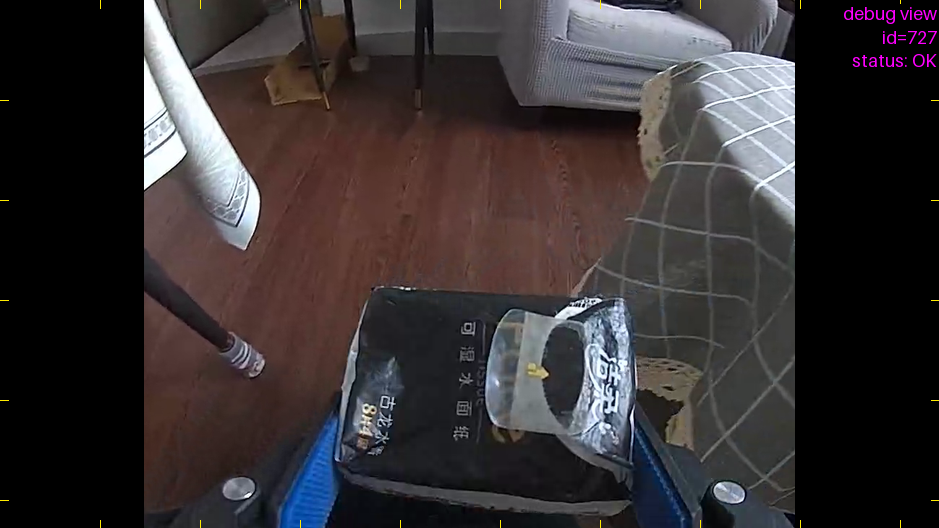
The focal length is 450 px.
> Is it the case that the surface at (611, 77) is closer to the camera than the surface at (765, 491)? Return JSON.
{"estimate": false}
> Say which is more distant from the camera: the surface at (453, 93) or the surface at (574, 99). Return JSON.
{"estimate": "surface at (453, 93)"}
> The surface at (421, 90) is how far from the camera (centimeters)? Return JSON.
{"estimate_cm": 124.4}
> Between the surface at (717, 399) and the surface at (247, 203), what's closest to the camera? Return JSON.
{"estimate": "surface at (717, 399)"}
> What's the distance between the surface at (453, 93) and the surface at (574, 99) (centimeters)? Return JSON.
{"estimate_cm": 44.3}
